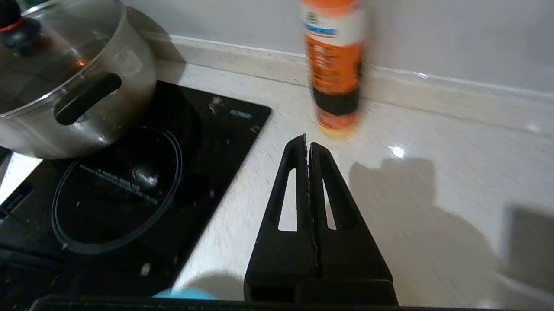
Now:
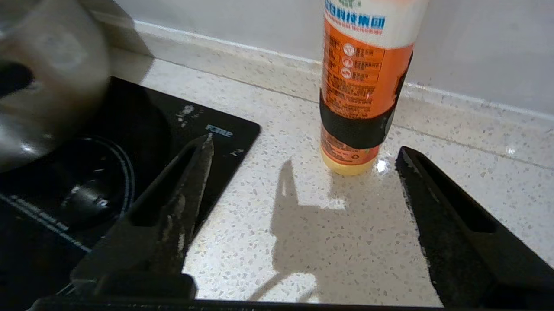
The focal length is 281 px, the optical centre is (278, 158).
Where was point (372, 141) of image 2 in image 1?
[348, 109]
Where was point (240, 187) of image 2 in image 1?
[258, 153]
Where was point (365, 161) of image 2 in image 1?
[346, 125]
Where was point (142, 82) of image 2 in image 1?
[179, 82]
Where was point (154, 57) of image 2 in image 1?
[186, 62]
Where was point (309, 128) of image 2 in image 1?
[308, 107]
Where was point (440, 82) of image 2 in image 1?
[403, 64]
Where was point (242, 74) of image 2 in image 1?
[255, 70]
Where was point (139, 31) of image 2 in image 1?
[174, 43]
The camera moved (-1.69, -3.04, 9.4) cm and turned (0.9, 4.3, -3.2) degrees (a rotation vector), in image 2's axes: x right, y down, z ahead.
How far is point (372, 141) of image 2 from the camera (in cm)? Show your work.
In image 1: (348, 109)
Lens distortion: small
Corrected for the turn = (348, 109) rotated by (-0.9, -4.3, 3.2) degrees = (328, 118)
Disparity in x = 328 − 372 = -44 px
Pixels from centre = 328 − 278 = 50 px
Depth = (focal length × move right − pixels from centre × move ahead) ÷ disparity = (281 × (-1.69) − 50 × 9.4) ÷ (-44) = (-474.89 − 470) ÷ (-44) = -944.89 ÷ (-44) = 21.5 cm
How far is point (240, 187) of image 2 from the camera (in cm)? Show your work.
In image 1: (258, 153)
Lens distortion: small
Corrected for the turn = (258, 153) rotated by (-0.9, -4.3, 3.2) degrees = (237, 156)
Disparity in y = 156 − 187 = -31 px
Pixels from centre = 156 − 158 = -2 px
Depth = (focal length × move down − pixels from centre × move ahead) ÷ disparity = (281 × (-3.04) − (-2) × 9.4) ÷ (-31) = (-854.24 − (-18.8)) ÷ (-31) = -835.44 ÷ (-31) = 26.9 cm
